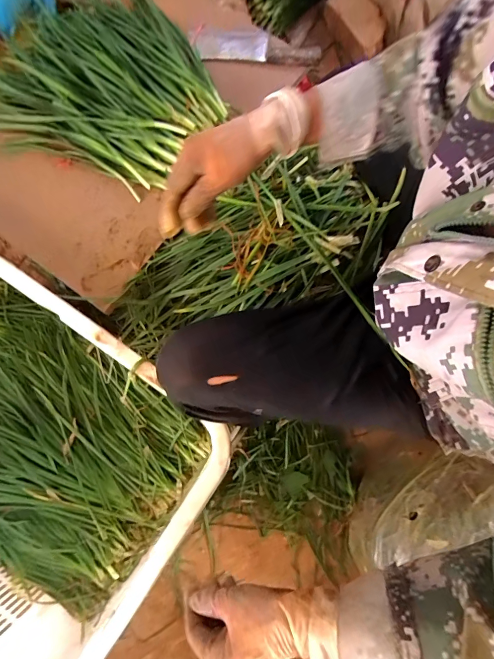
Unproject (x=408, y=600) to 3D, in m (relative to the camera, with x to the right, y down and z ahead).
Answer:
(0.147, 0.247, 0.313)

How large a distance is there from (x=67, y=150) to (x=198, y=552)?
2.771 ft

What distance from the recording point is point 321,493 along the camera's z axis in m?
0.77

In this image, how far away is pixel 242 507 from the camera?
0.77 metres

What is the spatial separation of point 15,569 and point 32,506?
0.13m

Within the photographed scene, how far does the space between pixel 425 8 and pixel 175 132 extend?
36.69 inches

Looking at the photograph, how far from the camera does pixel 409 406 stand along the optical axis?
15.77 inches

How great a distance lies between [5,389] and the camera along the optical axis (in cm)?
64.6

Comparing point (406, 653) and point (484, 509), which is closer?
point (406, 653)

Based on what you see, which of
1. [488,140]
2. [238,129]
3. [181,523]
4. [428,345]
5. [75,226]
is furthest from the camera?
[75,226]

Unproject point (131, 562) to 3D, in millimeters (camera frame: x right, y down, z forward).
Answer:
(-208, 422, 621)

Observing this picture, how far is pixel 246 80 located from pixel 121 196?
1.070 ft

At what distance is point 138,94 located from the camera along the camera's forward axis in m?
0.58

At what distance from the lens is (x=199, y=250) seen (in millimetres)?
551

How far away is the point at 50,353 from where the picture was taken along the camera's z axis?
66.9 centimetres

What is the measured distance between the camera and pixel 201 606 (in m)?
0.35

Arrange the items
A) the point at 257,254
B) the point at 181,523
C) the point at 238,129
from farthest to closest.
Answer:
1. the point at 257,254
2. the point at 181,523
3. the point at 238,129

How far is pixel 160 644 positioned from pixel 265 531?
0.31 meters

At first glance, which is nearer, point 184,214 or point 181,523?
point 184,214

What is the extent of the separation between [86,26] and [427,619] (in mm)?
976

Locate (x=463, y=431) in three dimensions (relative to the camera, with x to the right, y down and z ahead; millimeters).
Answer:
(237, 111, 375)

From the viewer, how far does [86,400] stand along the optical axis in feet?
2.15
